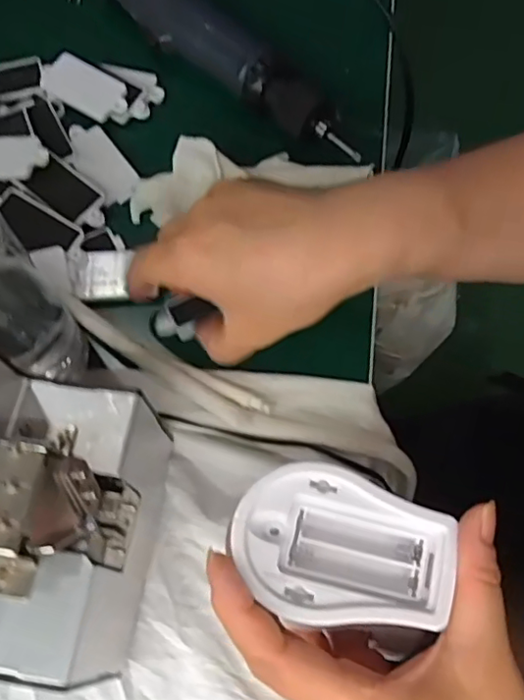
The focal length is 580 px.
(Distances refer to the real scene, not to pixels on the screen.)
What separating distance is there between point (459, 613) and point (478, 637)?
1.1 centimetres

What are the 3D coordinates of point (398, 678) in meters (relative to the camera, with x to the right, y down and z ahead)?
(0.050, 0.121, 0.200)

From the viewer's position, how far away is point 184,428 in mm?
331

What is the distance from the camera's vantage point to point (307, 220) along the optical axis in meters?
0.28

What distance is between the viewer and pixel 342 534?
0.24 metres

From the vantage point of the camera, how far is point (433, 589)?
219mm

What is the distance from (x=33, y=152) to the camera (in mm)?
402

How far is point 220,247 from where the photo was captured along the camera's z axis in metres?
0.28

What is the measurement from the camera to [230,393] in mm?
337

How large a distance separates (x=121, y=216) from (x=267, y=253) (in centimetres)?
16.8

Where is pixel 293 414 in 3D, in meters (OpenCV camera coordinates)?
(0.019, 0.039, 0.337)

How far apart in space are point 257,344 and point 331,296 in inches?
1.94

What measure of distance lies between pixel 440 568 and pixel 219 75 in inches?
14.07

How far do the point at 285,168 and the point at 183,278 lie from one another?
5.92 inches

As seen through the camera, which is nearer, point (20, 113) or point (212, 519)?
point (212, 519)

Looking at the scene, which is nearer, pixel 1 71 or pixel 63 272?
pixel 63 272

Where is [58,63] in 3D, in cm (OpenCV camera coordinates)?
(-14.6, -20.5, 45.1)

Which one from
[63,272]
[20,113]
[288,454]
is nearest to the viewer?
[288,454]

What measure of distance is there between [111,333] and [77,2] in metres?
0.29

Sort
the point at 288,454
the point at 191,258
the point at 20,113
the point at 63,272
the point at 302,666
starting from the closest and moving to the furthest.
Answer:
the point at 302,666, the point at 191,258, the point at 288,454, the point at 63,272, the point at 20,113

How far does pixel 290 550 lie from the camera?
23.1 cm

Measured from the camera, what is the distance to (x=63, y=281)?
0.37 metres
